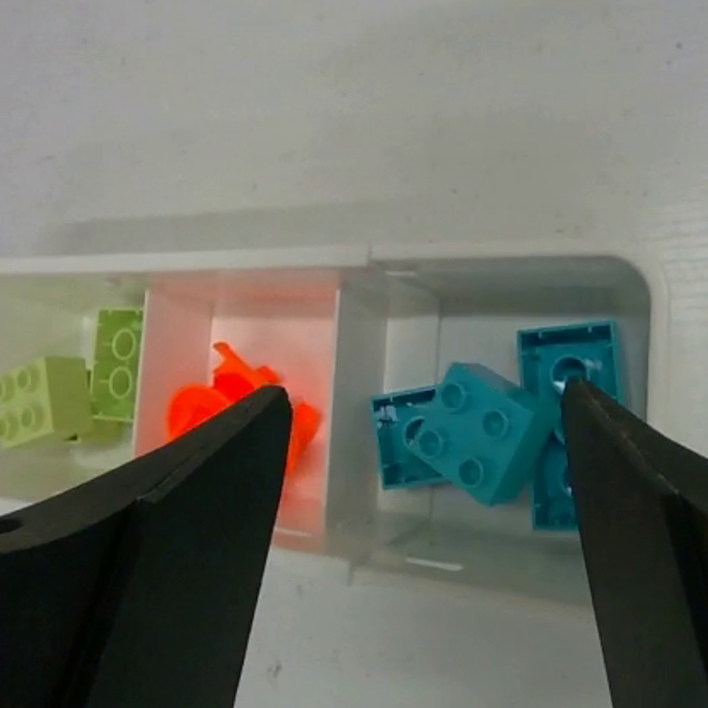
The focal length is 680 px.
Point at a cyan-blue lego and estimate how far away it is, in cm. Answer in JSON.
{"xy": [485, 429], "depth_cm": 19.9}
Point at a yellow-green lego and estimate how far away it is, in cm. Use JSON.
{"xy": [41, 398], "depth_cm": 26.6}
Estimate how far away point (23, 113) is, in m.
0.364
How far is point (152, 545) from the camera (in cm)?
8.1
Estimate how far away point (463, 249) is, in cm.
19.2
